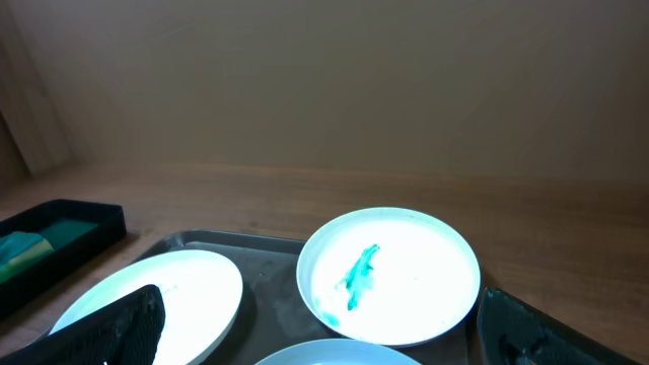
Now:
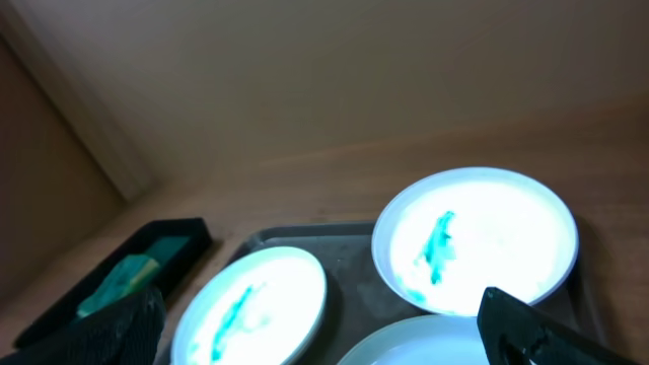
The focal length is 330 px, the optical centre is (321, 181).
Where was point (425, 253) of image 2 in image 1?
[346, 280]
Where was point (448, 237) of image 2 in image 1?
[370, 268]
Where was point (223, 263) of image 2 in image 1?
[133, 258]
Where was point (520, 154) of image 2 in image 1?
[445, 207]
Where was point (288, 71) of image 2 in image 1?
[250, 81]
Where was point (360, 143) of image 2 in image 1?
[304, 167]
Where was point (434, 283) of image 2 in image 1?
[350, 309]
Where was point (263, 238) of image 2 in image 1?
[184, 240]
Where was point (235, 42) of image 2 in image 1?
[203, 38]
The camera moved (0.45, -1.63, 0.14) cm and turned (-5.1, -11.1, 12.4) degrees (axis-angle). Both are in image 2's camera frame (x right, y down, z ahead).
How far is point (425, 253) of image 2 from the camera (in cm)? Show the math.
In image 1: (346, 280)
Lens distortion: small
With the camera's turn undone = (346, 280) rotated by (5.1, 11.1, -12.4) degrees = (429, 237)
Parallax in y = 237 - 253 = -16 px
Pixels from centre = 237 - 181 = 56 px
Depth = (focal length * move down - pixels from centre * move ahead) / parallax = (330 * (-1.63) - 56 * 0.14) / (-16) = (-537.9 - 7.84) / (-16) = -545.74 / (-16) = 34.1 cm
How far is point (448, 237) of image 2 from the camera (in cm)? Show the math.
In image 1: (370, 268)
Lens distortion: small
With the camera's turn undone = (370, 268) rotated by (5.1, 11.1, -12.4) degrees = (452, 221)
Parallax in y = 221 - 237 = -16 px
Pixels from centre = 221 - 181 = 40 px
Depth = (focal length * move down - pixels from centre * move ahead) / parallax = (330 * (-1.63) - 40 * 0.14) / (-16) = (-537.9 - 5.6) / (-16) = -543.5 / (-16) = 34.0 cm
